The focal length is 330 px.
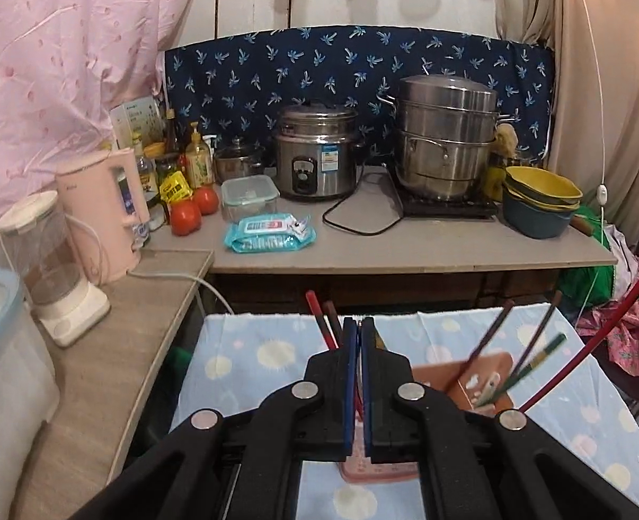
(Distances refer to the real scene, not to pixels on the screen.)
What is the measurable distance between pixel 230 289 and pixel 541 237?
84.6 centimetres

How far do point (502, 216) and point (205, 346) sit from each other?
84.4 centimetres

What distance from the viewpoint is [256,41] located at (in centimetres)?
91.1

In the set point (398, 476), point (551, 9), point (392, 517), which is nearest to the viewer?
point (392, 517)

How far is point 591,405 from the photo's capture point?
0.342m

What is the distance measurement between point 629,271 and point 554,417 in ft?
2.791

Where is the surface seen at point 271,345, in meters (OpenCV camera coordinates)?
(-0.079, 0.136, 0.506)

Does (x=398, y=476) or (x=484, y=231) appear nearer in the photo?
(x=398, y=476)

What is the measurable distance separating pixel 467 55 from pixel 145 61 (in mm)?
1103

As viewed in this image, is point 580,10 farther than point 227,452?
Yes

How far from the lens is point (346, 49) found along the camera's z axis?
2.993ft

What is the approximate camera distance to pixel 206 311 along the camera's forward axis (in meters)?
0.754

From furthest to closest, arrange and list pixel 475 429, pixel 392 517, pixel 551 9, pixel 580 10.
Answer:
pixel 551 9, pixel 580 10, pixel 392 517, pixel 475 429

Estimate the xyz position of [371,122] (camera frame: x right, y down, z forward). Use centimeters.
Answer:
(17.7, -48.3, 106.8)

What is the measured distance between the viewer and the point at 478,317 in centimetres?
54.4

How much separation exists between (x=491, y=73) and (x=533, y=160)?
35.5cm

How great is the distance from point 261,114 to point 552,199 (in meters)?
0.977

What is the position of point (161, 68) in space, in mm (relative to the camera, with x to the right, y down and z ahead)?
(-608, -683, 952)

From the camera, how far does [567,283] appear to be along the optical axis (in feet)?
2.722

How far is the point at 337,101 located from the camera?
1026 millimetres

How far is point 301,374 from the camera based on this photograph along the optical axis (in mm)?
459

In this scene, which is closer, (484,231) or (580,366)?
(580,366)

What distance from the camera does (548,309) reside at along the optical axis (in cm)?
54.4
